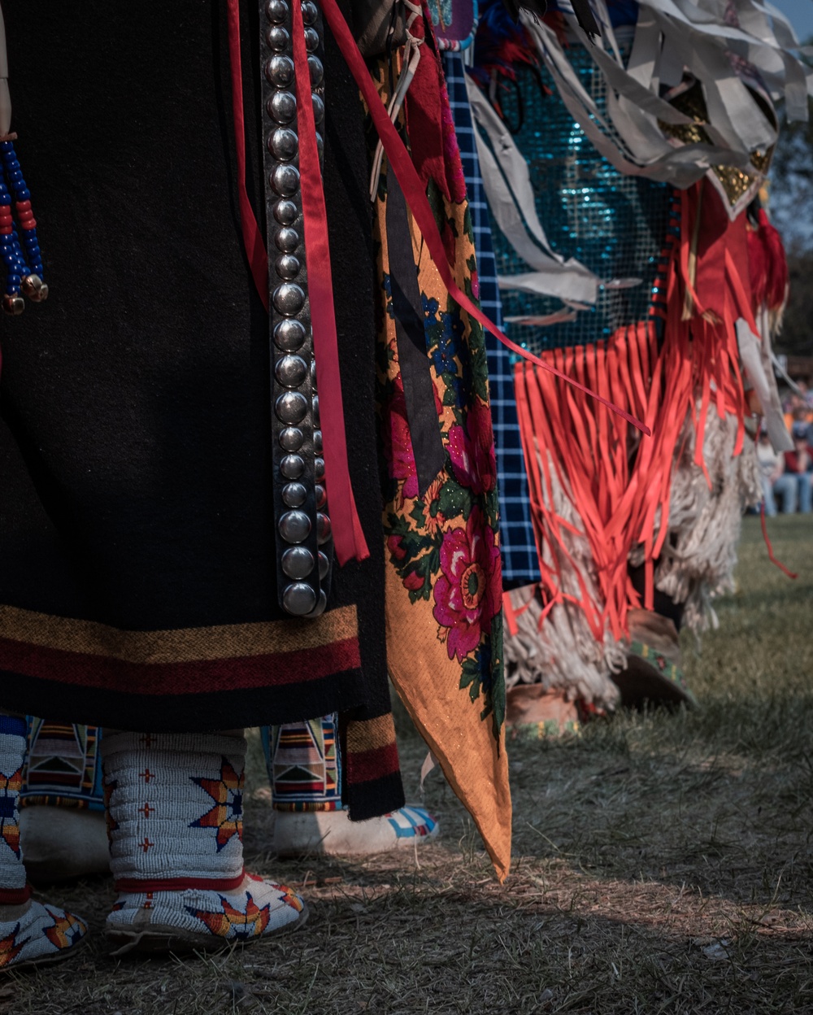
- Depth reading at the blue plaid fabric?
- The blue plaid fabric sits about 2.38 m away.
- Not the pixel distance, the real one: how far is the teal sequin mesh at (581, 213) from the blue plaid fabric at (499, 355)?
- My estimate is 0.61 m.
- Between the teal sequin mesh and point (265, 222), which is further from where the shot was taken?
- Farther: the teal sequin mesh
